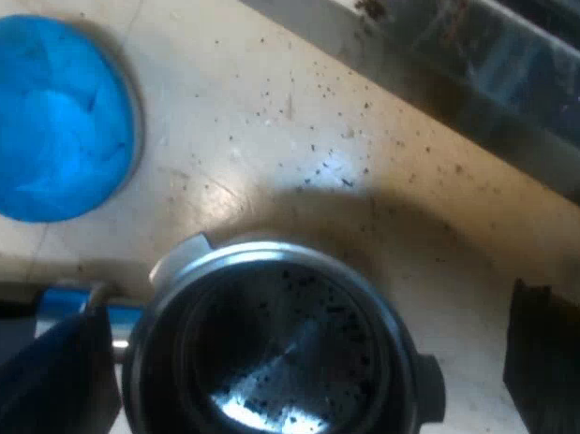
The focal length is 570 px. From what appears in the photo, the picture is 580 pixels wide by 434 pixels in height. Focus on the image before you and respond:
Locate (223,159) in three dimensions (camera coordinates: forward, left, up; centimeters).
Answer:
(14.6, 1.7, 1.5)

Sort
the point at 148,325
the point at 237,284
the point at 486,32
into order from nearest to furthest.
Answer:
the point at 486,32, the point at 148,325, the point at 237,284

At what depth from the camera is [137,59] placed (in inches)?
5.70

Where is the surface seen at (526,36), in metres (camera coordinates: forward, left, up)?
(0.079, -0.032, 0.025)

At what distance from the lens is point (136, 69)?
14.5 centimetres

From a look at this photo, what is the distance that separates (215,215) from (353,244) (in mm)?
37

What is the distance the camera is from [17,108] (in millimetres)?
126

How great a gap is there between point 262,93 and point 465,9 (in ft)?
0.22

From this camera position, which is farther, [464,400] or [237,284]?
[464,400]

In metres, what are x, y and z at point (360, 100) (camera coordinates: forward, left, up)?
(0.137, -0.017, 0.028)

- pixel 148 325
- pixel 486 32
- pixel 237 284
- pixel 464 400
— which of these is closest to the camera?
pixel 486 32

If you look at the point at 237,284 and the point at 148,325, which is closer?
the point at 148,325

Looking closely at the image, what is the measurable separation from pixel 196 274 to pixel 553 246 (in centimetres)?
8.5

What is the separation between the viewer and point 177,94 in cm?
14.5

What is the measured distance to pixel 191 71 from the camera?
0.14 m

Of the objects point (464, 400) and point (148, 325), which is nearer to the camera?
point (148, 325)

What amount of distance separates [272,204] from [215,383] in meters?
0.05

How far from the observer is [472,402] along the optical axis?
146 mm

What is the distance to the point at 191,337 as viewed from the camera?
12.3 cm

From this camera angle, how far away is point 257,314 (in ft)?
0.42

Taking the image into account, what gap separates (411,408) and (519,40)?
6.8cm

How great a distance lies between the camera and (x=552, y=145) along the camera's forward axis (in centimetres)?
9.0

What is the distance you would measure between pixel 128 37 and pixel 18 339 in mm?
78
